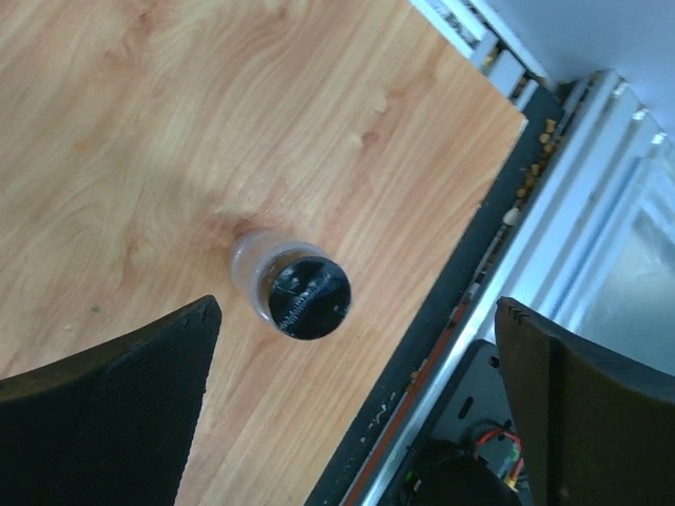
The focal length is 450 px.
the spot at <640, 347> rearward offset from the spot at <634, 424> (centimeters)	28.5
the spot at <542, 328> camera distance (centimeters)	10.8
range to the spot at <95, 202> (centimeters)	21.2
